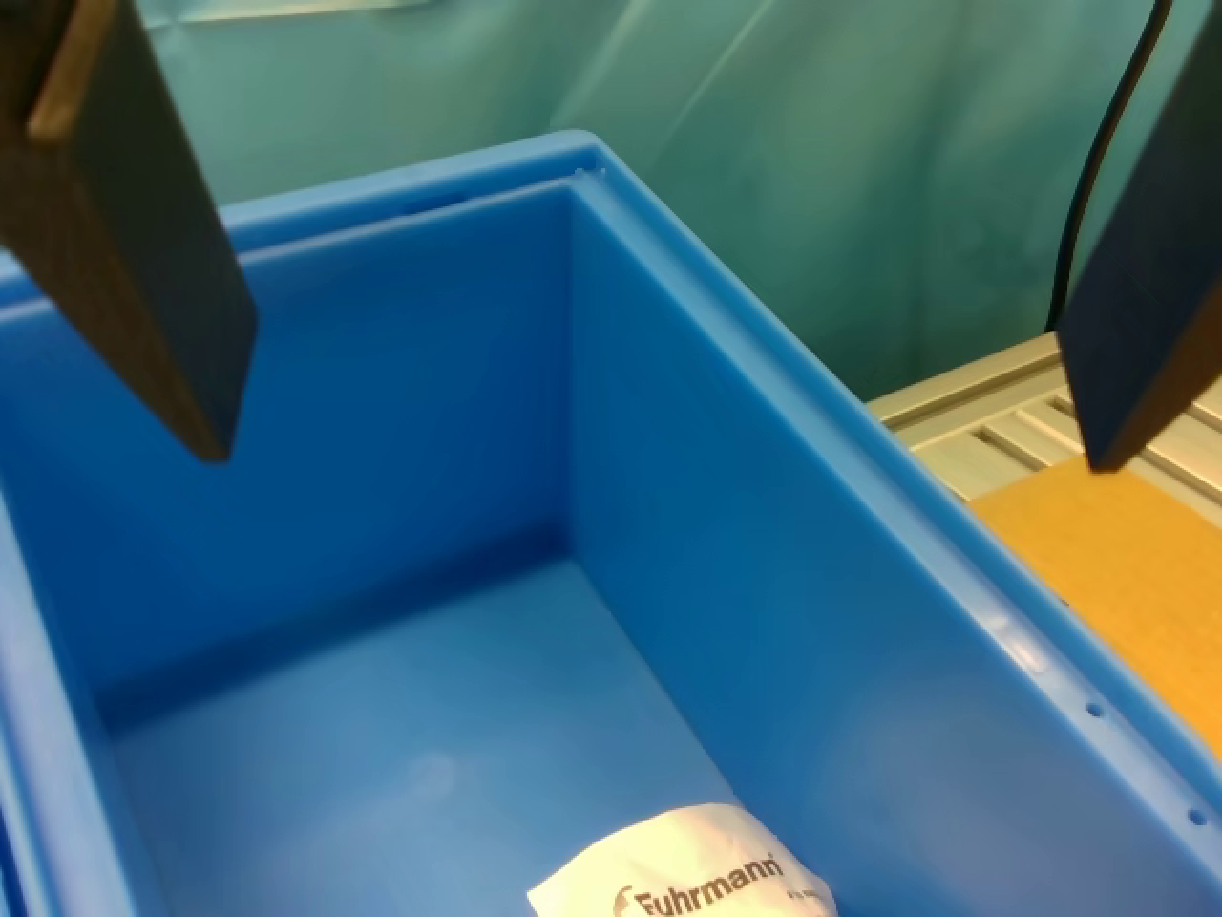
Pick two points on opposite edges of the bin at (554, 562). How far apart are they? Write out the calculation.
Physical size ≈ 16.2 cm
Edge pixels: (611, 155), (611, 830)
Size in the image = 830 − 155 = 675 px
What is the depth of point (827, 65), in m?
0.475
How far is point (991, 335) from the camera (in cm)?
61.8
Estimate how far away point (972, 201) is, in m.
0.555
